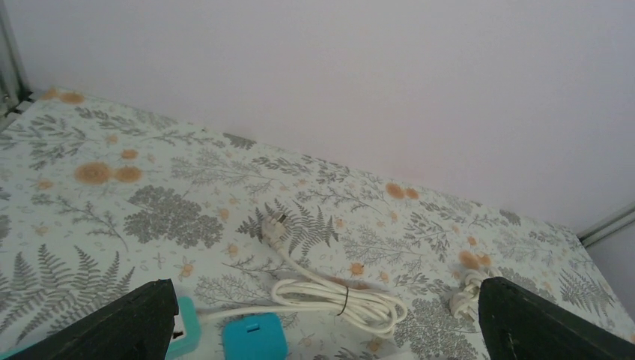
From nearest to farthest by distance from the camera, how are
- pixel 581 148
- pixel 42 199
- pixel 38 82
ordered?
pixel 42 199 < pixel 38 82 < pixel 581 148

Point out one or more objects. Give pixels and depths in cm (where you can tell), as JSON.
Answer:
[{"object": "coiled white cable", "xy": [336, 298]}, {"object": "teal block", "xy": [255, 337], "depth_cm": 35.1}]

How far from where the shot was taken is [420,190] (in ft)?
2.184

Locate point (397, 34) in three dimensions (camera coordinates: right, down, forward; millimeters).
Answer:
(109, -200, 447)

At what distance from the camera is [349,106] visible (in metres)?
0.534

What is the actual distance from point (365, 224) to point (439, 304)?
0.165 m

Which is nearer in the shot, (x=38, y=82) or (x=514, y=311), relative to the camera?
(x=514, y=311)

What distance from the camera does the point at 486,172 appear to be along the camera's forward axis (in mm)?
643

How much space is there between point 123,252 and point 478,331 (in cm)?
50.2

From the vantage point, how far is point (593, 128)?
56.1 centimetres

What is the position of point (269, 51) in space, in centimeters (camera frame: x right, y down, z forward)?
(-7.1, -18.3, 46.5)

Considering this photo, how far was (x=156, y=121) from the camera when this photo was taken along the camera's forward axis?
1.738 ft

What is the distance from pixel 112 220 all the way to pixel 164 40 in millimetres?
254

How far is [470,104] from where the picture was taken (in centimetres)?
52.7

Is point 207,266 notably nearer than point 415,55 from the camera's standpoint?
Yes

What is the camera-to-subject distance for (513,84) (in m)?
0.499

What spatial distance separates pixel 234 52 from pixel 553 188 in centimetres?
68.2

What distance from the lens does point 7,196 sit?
0.370 metres
